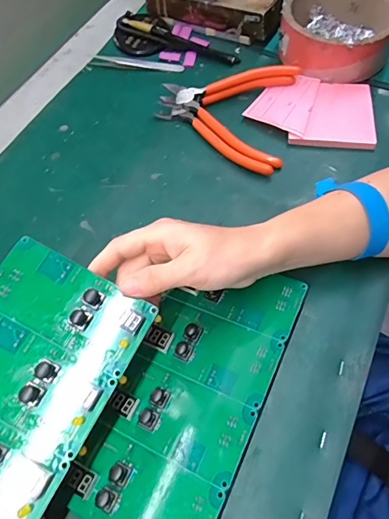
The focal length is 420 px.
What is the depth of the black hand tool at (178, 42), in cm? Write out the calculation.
Edge pixels: (119, 19), (232, 65)
Real size across the view ≈ 14.6 cm
Size in the image = sqrt((232 - 119)^2 + (65 - 19)^2) = 122 px
Depth = focal length * real size / size in the image = 420 * 14.6 / 122 = 50.3 cm
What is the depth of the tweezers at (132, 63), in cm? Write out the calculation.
Edge pixels: (92, 59), (184, 70)
Real size across the view ≈ 10.9 cm
Size in the image = sqrt((184 - 92)^2 + (70 - 59)^2) = 93 px
Depth = focal length * real size / size in the image = 420 * 10.9 / 93 = 49.2 cm
